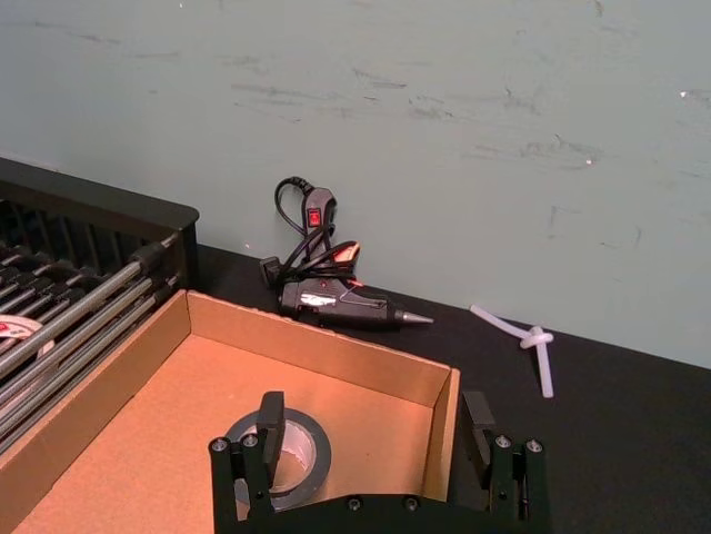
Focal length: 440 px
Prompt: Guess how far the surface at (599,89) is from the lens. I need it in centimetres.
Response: The surface at (599,89) sits about 27.9 centimetres away.

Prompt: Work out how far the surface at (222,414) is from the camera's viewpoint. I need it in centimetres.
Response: The camera is 27.5 centimetres from the surface at (222,414).

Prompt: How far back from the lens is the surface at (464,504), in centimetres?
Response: Its depth is about 24.9 centimetres.

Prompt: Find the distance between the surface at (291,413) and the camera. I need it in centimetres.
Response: Roughly 25.1 centimetres.

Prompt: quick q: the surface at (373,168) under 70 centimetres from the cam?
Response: yes

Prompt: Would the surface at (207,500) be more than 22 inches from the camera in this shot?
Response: no

